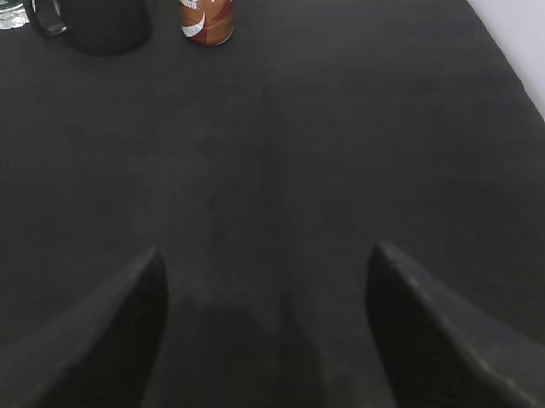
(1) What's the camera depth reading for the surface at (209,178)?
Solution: 33.8 cm
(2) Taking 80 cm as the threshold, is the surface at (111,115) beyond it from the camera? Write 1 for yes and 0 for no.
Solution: 0
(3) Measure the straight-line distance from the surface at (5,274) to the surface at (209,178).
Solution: 15.4 cm
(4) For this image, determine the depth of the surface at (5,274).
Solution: 28.1 cm
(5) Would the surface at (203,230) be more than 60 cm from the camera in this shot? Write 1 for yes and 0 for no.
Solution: 0
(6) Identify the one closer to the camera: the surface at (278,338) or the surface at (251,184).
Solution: The surface at (278,338)
